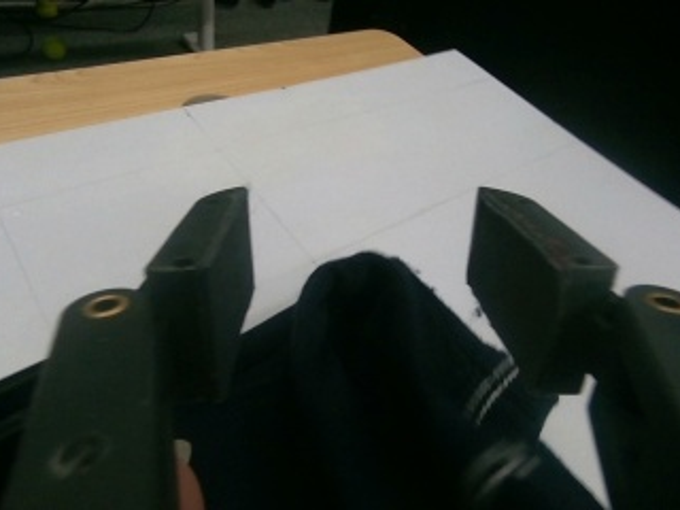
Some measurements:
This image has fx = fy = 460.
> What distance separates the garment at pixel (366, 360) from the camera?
roughly 195 millimetres
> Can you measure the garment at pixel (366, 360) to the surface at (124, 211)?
roughly 149 millimetres
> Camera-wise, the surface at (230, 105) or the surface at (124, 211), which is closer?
the surface at (124, 211)
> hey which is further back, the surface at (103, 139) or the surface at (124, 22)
the surface at (124, 22)
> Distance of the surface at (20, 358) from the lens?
roughly 180 millimetres
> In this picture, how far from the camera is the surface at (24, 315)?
roughly 192 millimetres
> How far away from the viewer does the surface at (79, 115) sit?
roughly 310 millimetres
